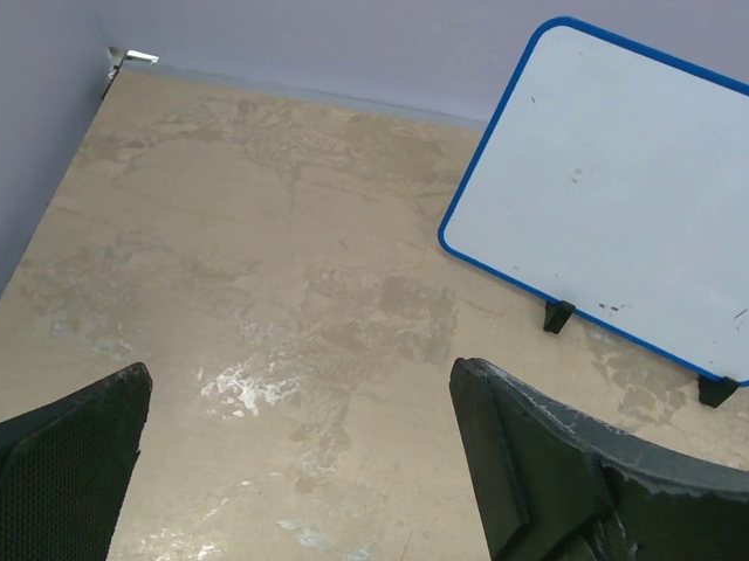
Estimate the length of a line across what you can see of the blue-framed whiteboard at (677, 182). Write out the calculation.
Actual size ≈ 21.3 cm
Edges: (608, 328), (728, 79)
Apparent size = √((728 - 608)² + (328 - 79)²) = 276 px
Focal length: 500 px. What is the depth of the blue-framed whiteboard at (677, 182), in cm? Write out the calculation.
Depth = focal length × actual size / apparent size = 500 × 21.3 / 276 = 38.6 cm
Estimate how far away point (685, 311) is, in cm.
41.2
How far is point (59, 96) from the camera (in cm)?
49.9
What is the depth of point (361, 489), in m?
0.38
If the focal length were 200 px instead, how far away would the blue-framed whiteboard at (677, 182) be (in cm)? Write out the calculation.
Depth = focal length × actual size / apparent size = 200 × 21.3 / 276 = 15.4 cm
